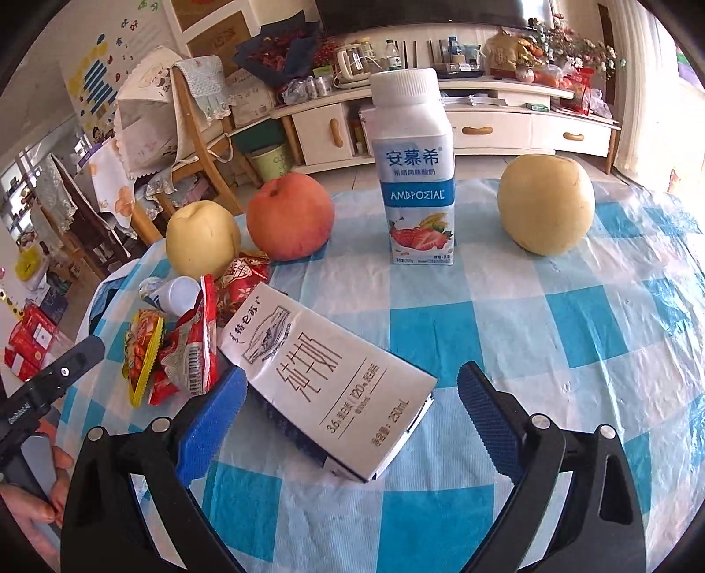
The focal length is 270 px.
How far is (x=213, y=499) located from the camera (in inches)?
4.49

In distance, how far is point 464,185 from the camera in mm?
254

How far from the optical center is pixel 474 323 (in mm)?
157

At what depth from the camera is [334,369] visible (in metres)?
0.124

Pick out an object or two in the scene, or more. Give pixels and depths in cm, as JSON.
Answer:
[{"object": "upright yogurt bottle", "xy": [414, 176], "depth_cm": 14.6}, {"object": "flattened white milk carton", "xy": [326, 379], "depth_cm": 12.2}, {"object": "red apple", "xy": [289, 216], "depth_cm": 20.0}]

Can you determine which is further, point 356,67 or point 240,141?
point 240,141

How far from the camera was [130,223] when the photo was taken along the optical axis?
3.237 ft

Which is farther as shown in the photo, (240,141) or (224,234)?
(240,141)

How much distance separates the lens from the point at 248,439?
0.140m

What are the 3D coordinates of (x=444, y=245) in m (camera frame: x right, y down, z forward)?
(0.062, -0.032, 0.180)

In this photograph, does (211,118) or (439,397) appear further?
(211,118)

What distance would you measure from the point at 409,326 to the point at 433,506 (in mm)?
109

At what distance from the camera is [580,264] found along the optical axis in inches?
6.29

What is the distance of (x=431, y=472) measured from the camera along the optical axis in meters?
0.109

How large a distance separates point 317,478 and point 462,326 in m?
0.123

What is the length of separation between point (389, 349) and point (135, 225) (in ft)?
4.769

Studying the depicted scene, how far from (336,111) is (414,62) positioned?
540 millimetres

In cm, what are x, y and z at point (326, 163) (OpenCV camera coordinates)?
(-13.7, -63.3, 122.6)
